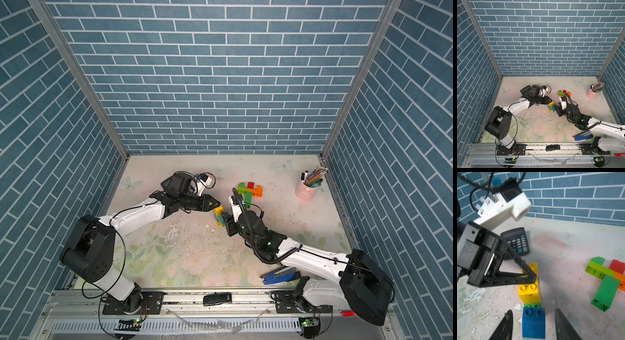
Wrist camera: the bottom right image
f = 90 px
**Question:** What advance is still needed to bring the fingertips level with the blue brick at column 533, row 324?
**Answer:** 1.5 cm

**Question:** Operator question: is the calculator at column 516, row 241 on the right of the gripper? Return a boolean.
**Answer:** False

